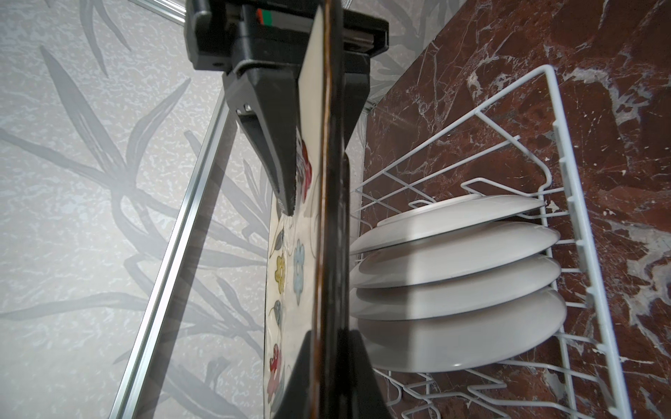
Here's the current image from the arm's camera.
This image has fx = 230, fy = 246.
1. how far away is the spot at (251, 211) from the camera in this shot
[meters]
about 0.552 m
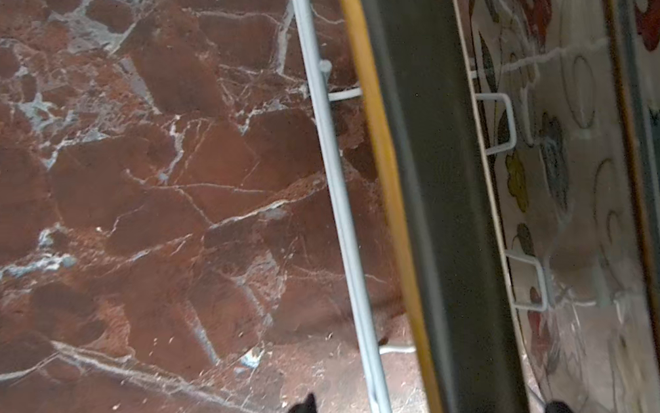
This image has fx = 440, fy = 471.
2. how far away is the spot at (75, 18) from the camera in this shot
[meters]
about 0.249 m
